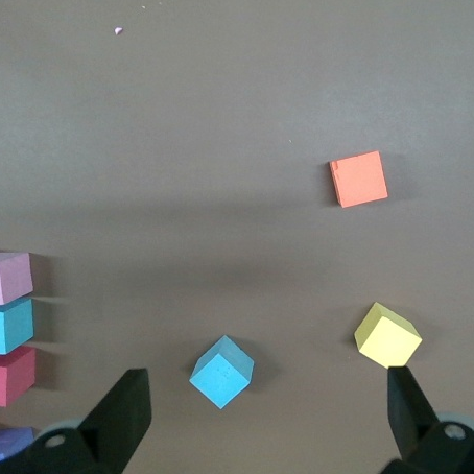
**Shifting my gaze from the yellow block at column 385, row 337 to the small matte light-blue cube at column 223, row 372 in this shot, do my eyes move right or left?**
Left.

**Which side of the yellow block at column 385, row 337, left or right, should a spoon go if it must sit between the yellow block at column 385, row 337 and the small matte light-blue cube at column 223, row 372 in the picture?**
Left.

